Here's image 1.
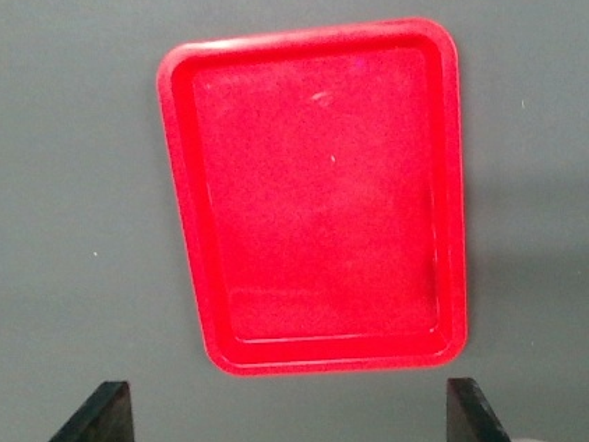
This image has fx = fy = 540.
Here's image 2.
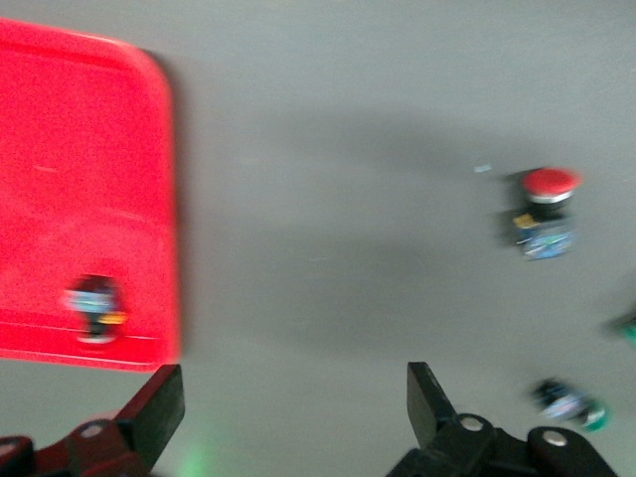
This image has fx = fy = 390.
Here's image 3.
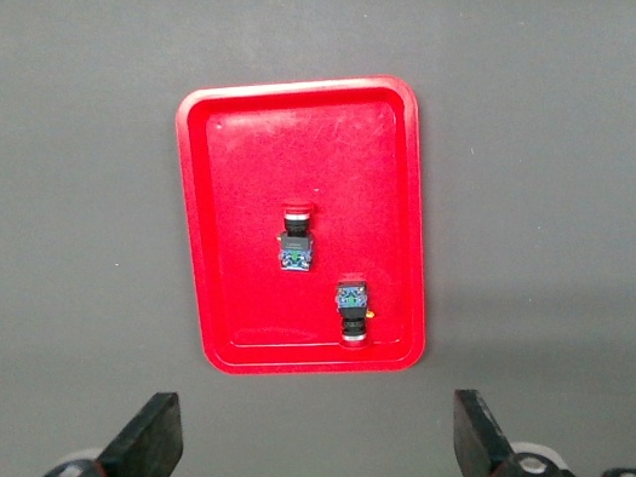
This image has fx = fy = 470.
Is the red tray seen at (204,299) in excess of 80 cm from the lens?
No

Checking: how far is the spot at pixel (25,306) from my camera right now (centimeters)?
62.3 cm

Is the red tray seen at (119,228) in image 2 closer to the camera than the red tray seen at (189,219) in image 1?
Yes

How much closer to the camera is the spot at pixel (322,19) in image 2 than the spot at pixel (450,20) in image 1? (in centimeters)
18.0 cm

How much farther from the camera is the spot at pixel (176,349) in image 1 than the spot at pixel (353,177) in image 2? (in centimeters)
25.5 cm

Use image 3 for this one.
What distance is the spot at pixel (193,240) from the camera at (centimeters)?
56.1 cm

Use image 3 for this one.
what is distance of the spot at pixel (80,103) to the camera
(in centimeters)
56.8 cm

